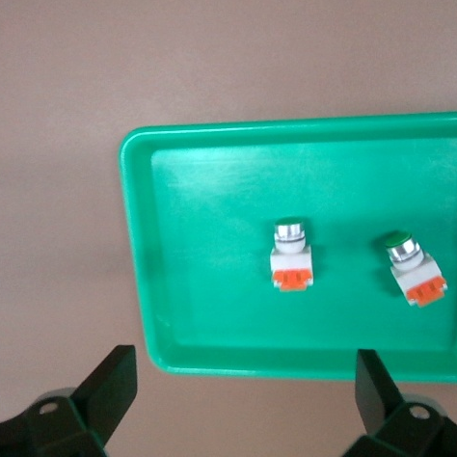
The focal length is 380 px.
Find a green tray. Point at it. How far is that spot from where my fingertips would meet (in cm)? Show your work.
Where the fingertips would meet: pixel (246, 371), depth ≈ 16.4 cm
Green tray: pixel (207, 187), depth ≈ 36.0 cm
Ahead = object depth - fingertip depth = 36.0 - 16.4 = 19.6 cm
Right of the fingertips ≈ -5.0 cm
Down from the fingertips ≈ -10.3 cm
Total distance = √(ahead² + right² + down²) = √(19.6² + (-5.0)² + (-10.3)²) = 22.7 cm
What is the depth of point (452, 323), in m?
0.371
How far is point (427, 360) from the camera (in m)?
0.373
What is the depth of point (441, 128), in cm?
31.2
